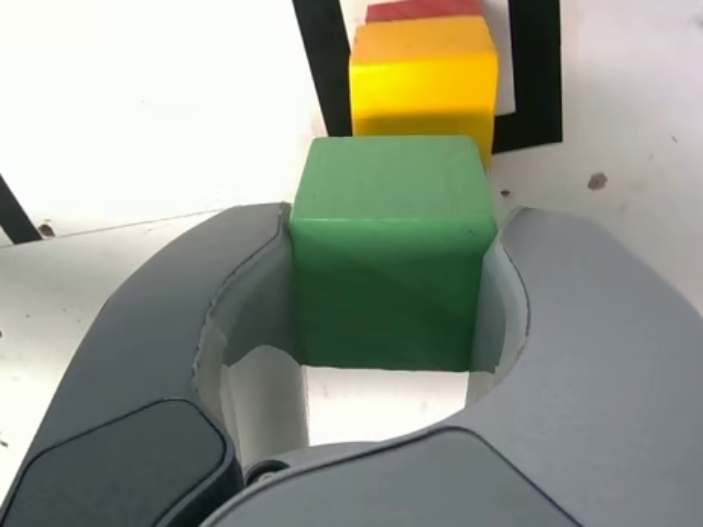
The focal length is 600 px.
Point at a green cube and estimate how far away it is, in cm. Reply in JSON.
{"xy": [394, 227], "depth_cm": 10.5}
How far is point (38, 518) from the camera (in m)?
0.064
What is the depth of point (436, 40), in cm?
16.9
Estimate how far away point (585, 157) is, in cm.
25.4
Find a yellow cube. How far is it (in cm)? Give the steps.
Location: (421, 73)
Edge pixels: (351, 92), (495, 92)
Apparent size = 495 - 351 = 144 px
Real size ≈ 3.9 cm
Distance = focal length * real size / apparent size = 600 * 3.9 / 144 = 16.2 cm
